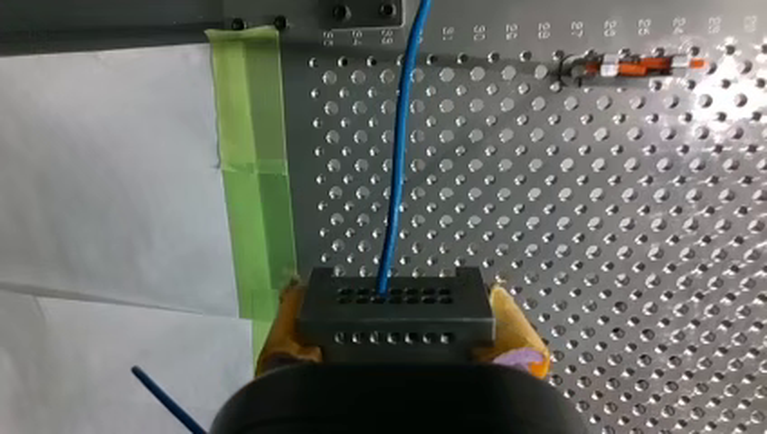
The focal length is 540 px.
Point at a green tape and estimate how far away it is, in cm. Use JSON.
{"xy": [246, 49], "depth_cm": 37.6}
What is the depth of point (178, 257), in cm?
42.9
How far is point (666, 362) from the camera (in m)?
0.388
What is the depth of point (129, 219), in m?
0.429
